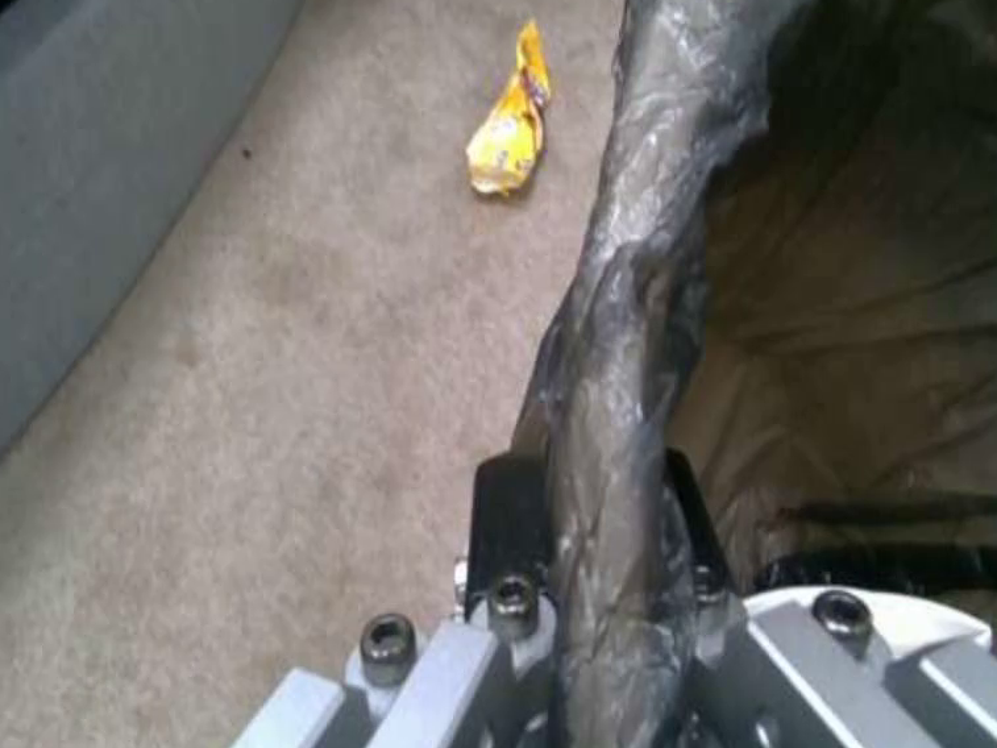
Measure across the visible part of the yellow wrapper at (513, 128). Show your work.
True size: about 16.0 cm
Opposite edges: (484, 192), (545, 62)
Size in pixels = sqrt((545 - 484)^2 + (192 - 62)^2) = 144 px
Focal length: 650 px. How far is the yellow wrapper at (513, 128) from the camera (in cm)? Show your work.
Depth = focal length * true size / size in pixels = 650 * 16.0 / 144 = 72.2 cm
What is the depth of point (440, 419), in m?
0.543
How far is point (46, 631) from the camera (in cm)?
44.9
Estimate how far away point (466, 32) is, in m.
0.813
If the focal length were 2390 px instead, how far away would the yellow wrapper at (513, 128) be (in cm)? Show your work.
Depth = focal length * true size / size in pixels = 2390 * 16.0 / 144 = 265.6 cm
